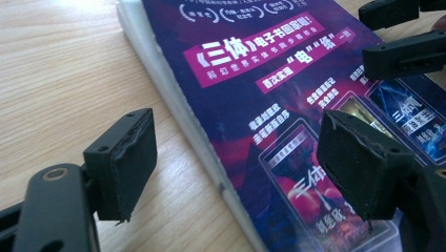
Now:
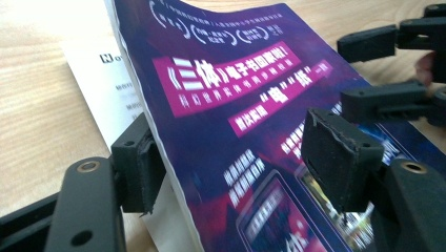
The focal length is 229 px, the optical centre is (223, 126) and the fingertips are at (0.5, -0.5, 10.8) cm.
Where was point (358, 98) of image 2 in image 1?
[379, 52]
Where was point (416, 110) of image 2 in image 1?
[438, 59]
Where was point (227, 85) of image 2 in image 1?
[255, 53]
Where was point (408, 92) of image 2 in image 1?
[430, 41]
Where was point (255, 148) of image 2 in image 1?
[280, 102]
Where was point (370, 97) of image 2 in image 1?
[392, 49]
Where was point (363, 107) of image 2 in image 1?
[384, 61]
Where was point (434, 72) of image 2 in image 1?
out of view
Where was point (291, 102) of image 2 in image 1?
[316, 62]
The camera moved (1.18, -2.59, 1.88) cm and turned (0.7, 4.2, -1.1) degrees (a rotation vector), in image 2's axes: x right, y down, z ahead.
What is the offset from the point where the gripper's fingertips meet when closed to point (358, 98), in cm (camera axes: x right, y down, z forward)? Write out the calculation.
Match in image 1: (379, 52)
Lens distortion: small
With the camera's turn undone = (379, 52) rotated by (-0.7, -4.2, 1.1) degrees = (356, 61)
Disparity in y = 61 - 98 = -37 px
Pixels from centre = 61 - 126 = -65 px
Depth = (focal length × move down - pixels from centre × move ahead) / disparity = (229 × (-2.59) - (-65) × 1.88) / (-37) = (-593.11 - (-122.2)) / (-37) = -470.91 / (-37) = 12.7 cm
Right of the camera = (x - centre x) × depth / focal length = (358 - 223) × 12.7 / 229 = 7.5 cm
Down from the camera = (y - centre y) × depth / focal length = (98 - 126) × 12.7 / 229 = -1.6 cm
Offset = (right, down, depth) - fingertips = (7.5, -1.6, 12.7) - (0.5, -0.5, 10.8) = (7.0, -1.1, 1.9) cm
Would the fingertips close on that exact spot? no
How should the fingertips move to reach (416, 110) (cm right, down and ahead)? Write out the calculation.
Match in image 1: (438, 59)
Lens distortion: small
With the camera's turn undone = (438, 59) rotated by (-0.7, -4.2, 1.1) degrees = (409, 70)
Disparity in y = 70 - 110 = -40 px
Pixels from centre = 70 - 126 = -56 px
Depth = (focal length × move down - pixels from centre × move ahead) / disparity = (229 × (-2.59) - (-56) × 1.88) / (-40) = (-593.11 - (-105.28)) / (-40) = -487.83 / (-40) = 12.2 cm
Right of the camera = (x - centre x) × depth / focal length = (416 - 223) × 12.2 / 229 = 10.3 cm
Down from the camera = (y - centre y) × depth / focal length = (110 - 126) × 12.2 / 229 = -0.9 cm
Offset = (right, down, depth) - fingertips = (10.3, -0.9, 12.2) - (0.5, -0.5, 10.8) = (9.8, -0.4, 1.4) cm
Would the fingertips close on that exact spot? no
